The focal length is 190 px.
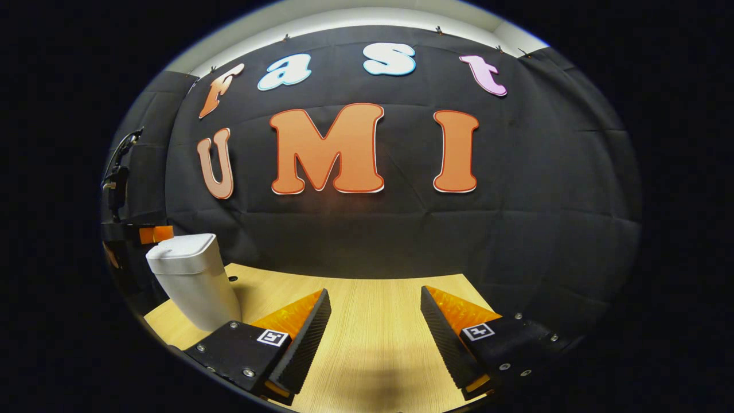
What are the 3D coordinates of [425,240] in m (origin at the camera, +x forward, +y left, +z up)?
(0.565, -0.192, -0.102)

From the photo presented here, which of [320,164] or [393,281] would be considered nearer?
[320,164]

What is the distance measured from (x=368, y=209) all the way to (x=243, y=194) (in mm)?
446

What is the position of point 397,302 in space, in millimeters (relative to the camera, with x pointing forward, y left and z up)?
(494, -96, -314)

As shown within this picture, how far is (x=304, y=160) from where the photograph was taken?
1.648 ft

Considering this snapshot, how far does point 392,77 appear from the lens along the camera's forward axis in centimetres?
41.5

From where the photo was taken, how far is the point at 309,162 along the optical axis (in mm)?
503

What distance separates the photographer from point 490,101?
15.67 inches

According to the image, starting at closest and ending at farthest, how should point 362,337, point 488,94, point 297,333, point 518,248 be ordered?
point 297,333 < point 362,337 < point 488,94 < point 518,248

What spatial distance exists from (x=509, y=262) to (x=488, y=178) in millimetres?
404

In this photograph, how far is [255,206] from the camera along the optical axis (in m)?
0.56

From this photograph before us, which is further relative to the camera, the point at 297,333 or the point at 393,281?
the point at 393,281

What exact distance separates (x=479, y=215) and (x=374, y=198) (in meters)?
0.35

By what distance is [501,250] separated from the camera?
552 mm

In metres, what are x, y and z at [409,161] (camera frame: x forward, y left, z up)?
(0.487, -0.120, 0.161)

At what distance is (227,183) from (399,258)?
696 millimetres

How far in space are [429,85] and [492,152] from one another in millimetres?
310

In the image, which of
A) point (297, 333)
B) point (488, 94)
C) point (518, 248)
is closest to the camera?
point (297, 333)

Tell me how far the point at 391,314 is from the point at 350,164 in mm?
497

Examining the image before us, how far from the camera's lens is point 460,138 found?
1.476 ft

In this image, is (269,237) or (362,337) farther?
(269,237)

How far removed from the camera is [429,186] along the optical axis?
0.51m

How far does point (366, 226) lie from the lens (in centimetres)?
56.0
